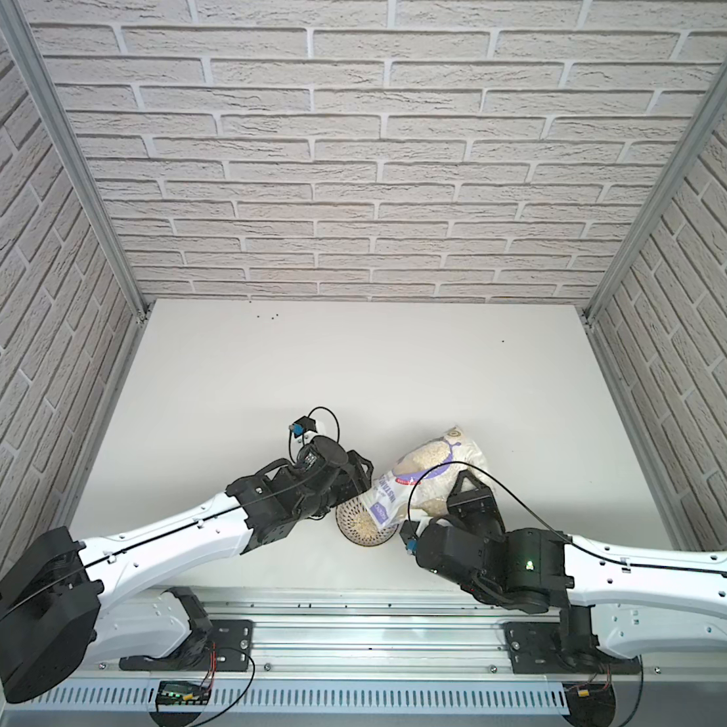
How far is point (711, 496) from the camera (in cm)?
86.7
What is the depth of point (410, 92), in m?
0.854
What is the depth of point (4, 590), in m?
0.442
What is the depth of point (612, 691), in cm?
72.2
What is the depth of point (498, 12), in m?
0.760
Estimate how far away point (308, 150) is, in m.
0.935
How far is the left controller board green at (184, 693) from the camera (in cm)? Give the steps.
True span ≈ 8.7 cm
Edges: (157, 693), (211, 693)
Span in pixels = 211 - 157 = 54 px
Focal length ≈ 480 px
Depth = focal length · true span / span in pixels = 480 · 8.7 / 54 = 77.3 cm
